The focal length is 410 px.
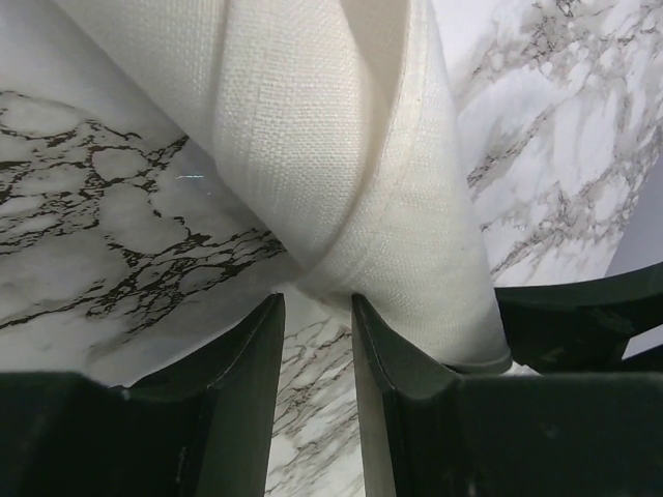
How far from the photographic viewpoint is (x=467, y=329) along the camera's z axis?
0.156 m

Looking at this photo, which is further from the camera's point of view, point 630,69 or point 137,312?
point 630,69

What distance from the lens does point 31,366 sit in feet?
0.349

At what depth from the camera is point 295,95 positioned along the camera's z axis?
0.082m

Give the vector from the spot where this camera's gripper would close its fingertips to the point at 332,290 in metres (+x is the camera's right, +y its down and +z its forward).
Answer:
(0.006, -0.006, -0.010)

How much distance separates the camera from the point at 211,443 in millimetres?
64

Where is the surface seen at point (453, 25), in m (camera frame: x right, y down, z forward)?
(0.048, -0.091, 0.161)

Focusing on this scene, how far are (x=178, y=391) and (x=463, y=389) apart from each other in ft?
0.163

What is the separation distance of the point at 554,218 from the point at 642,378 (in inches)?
13.49

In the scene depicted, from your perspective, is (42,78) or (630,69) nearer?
(42,78)

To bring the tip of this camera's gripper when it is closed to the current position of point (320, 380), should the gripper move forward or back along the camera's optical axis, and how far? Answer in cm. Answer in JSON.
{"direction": "forward", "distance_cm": 5.1}

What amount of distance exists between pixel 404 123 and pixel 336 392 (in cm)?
15.8

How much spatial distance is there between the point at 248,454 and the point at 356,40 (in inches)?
3.72

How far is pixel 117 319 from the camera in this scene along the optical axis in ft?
0.384

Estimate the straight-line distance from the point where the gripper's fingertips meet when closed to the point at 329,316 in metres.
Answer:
0.036

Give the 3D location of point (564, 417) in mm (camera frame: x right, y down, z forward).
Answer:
(18, 13, 31)

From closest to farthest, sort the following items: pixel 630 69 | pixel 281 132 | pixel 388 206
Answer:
pixel 281 132 < pixel 388 206 < pixel 630 69

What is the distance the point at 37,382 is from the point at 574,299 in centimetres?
18.4

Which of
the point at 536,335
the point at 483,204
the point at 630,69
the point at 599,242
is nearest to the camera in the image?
the point at 536,335

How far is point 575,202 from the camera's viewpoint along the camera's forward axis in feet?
1.157

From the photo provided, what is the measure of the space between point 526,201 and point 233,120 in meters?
0.252

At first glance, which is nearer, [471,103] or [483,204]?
[471,103]

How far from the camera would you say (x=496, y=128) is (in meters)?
0.215

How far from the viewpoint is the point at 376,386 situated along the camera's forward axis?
0.071 m

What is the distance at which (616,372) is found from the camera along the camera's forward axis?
0.166 m

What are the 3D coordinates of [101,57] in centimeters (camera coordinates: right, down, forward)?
(-5.2, -4.4, 8.9)

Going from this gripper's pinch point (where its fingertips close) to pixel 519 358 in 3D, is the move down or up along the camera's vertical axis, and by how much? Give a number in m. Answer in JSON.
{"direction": "down", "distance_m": 0.036}
